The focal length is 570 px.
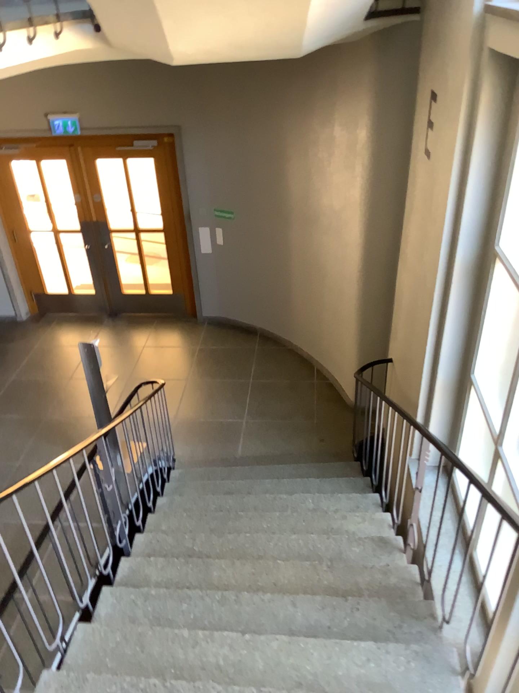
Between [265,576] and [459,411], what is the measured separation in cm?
165

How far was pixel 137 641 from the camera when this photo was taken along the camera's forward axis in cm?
243

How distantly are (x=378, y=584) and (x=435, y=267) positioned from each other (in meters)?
1.84

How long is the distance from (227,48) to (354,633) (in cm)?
320

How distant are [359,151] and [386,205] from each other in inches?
20.0

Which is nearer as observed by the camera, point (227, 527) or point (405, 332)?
point (227, 527)

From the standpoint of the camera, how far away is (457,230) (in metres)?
3.24

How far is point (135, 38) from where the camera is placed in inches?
134

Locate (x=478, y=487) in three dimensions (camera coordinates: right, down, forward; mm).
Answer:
(816, 549, 2117)

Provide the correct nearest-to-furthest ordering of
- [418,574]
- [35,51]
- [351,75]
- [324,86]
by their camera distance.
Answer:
1. [418,574]
2. [35,51]
3. [351,75]
4. [324,86]

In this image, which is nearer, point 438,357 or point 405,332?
point 438,357

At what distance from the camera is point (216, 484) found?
14.4 feet

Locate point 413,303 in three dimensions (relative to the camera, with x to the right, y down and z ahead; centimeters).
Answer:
(105, -24, 387)

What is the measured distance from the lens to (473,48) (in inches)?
107

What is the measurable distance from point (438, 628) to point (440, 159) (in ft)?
8.27

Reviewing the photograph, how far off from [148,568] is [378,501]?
1.72m

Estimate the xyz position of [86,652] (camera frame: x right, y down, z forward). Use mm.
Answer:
(-704, 1282, 2338)

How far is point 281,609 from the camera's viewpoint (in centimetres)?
263

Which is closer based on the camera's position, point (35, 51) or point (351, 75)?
point (35, 51)

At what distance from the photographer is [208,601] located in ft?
8.89

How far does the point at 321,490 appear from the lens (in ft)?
13.9

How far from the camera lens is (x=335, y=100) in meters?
4.83

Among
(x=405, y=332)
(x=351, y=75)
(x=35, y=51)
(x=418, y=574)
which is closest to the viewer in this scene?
(x=418, y=574)
